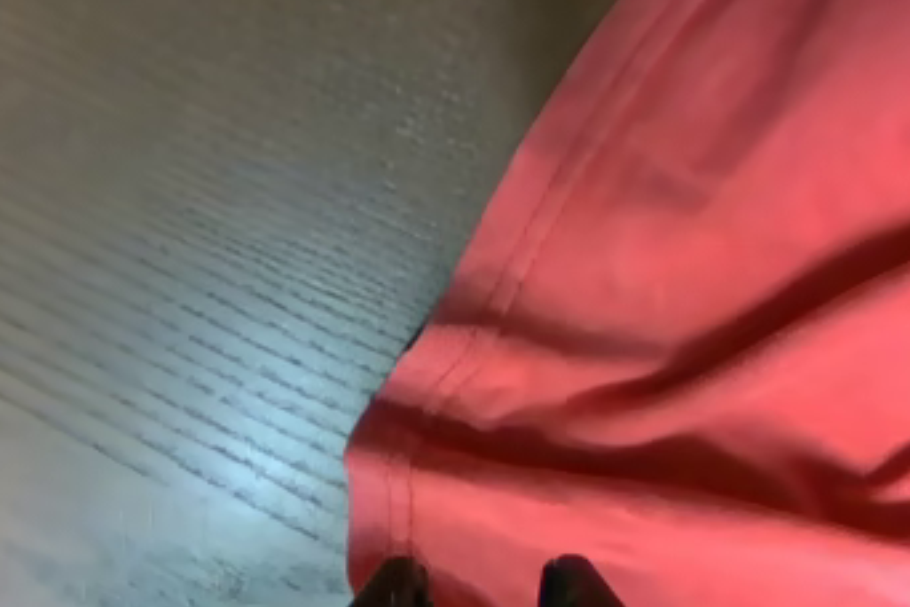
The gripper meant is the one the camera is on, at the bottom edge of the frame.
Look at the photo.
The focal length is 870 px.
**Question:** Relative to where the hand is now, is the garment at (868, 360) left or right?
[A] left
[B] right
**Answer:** B

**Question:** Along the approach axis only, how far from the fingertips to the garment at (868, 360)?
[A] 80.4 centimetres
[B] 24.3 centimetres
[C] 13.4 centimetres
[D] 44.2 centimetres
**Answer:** C

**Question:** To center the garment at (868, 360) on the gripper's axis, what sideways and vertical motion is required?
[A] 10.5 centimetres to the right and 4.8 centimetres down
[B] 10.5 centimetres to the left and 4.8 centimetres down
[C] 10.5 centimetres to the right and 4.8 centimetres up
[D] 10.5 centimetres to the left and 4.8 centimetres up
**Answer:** A

